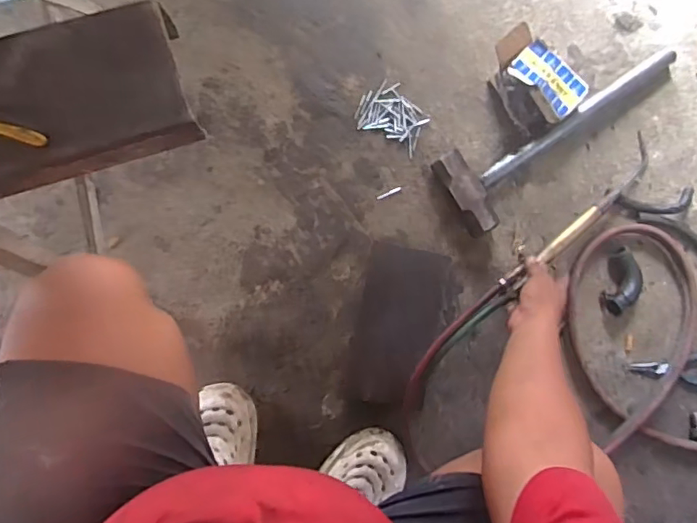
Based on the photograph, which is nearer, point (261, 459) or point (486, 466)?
point (486, 466)

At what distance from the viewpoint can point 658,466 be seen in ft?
3.059

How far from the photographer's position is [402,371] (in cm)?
86.2

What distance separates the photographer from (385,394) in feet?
2.845

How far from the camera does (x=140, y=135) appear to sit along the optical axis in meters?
0.414

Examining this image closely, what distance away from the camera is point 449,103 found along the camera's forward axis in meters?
0.919

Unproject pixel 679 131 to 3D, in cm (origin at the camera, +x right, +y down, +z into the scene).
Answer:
(60.0, -23.4, 91.9)

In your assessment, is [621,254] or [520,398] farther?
[621,254]

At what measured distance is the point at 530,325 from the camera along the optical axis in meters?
0.674

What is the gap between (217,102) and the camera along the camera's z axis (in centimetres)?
91.5

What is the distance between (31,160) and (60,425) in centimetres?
24.4

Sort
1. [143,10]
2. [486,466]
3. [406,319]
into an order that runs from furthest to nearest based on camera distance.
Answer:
[406,319], [486,466], [143,10]

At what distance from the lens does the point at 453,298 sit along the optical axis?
912mm

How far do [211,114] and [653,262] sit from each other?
0.810 metres

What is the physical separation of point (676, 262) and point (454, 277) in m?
0.404

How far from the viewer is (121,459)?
521mm

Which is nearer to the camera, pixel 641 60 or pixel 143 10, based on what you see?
pixel 143 10

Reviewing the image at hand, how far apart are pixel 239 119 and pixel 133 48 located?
0.523 metres

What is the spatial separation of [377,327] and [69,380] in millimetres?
464

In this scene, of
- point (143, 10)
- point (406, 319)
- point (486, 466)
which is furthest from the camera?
point (406, 319)

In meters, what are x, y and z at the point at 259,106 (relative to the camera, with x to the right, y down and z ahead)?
(-0.142, -0.258, 0.916)

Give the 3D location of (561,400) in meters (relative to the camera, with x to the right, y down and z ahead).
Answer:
(0.232, 0.150, 0.561)

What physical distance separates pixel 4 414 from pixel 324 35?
710 mm
